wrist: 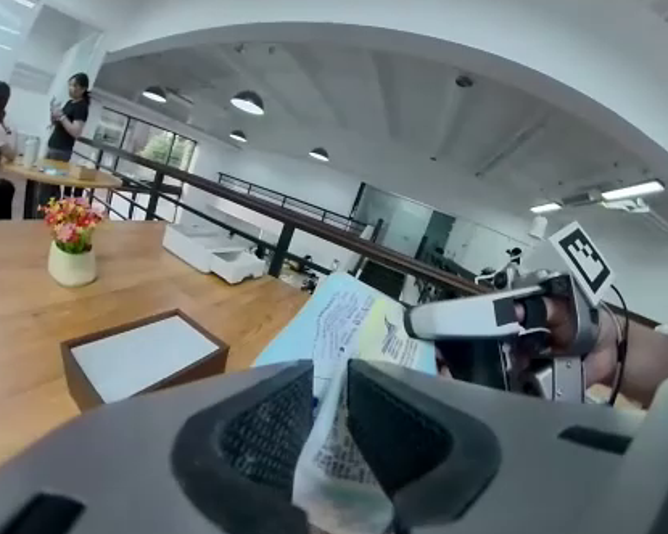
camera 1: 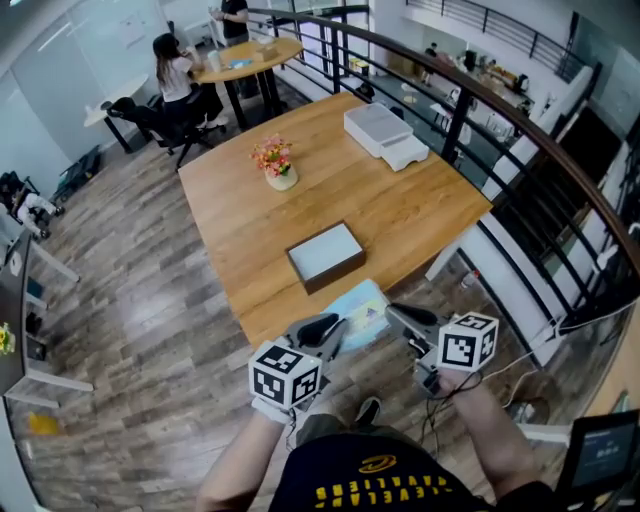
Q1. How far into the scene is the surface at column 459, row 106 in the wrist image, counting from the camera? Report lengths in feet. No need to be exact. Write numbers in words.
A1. Ten feet.

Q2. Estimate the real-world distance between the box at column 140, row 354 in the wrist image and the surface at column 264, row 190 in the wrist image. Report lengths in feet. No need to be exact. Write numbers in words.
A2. Twenty-three feet.

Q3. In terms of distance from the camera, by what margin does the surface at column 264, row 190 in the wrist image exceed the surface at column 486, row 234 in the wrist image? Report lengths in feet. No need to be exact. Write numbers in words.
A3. Three feet.

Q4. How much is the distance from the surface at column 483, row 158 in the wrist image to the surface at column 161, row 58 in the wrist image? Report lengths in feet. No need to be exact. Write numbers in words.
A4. Twenty-two feet.

